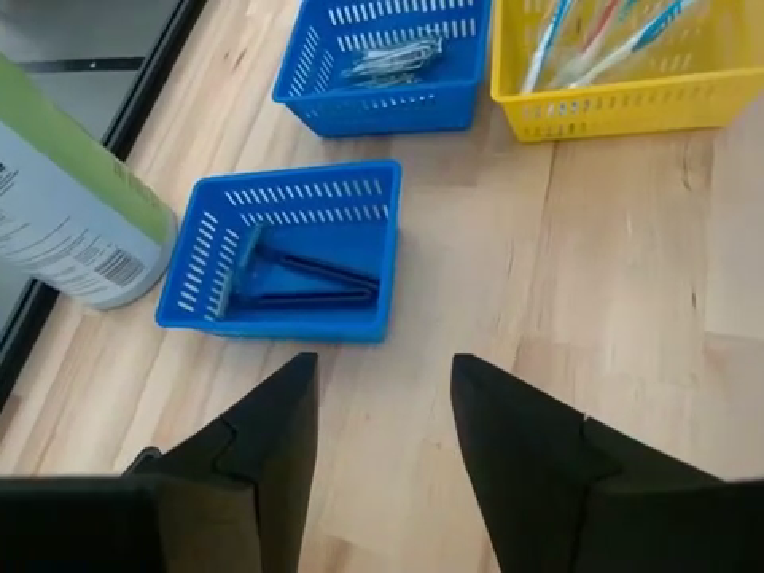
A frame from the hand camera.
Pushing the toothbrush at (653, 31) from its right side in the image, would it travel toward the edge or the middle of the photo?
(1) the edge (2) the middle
2
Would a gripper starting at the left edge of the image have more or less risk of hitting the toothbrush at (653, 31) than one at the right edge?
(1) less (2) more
1
